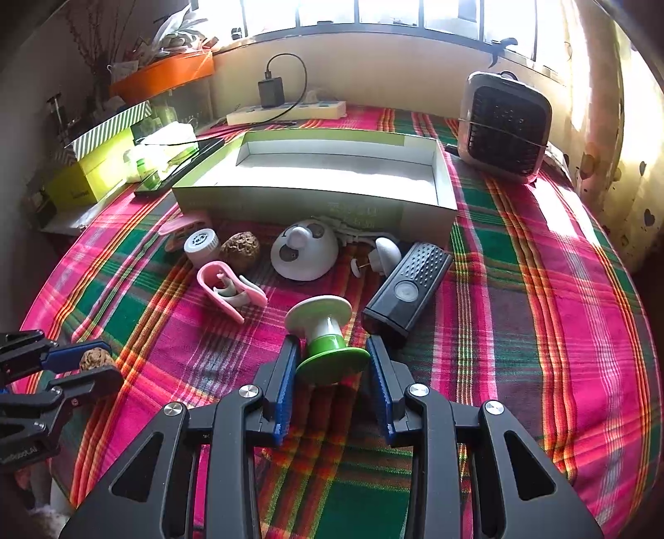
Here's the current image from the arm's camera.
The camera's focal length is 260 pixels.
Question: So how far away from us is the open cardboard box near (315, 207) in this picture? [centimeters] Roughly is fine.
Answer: Roughly 18 centimeters.

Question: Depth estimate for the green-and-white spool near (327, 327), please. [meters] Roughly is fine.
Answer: Roughly 0.11 meters.

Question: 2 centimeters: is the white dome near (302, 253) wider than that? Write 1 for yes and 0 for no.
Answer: 1

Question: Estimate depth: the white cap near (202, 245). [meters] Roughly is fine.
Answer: Roughly 0.16 meters.

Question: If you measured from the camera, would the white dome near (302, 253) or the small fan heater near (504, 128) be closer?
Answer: The white dome.

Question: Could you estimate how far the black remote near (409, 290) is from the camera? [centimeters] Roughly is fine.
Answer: Roughly 13 centimeters.

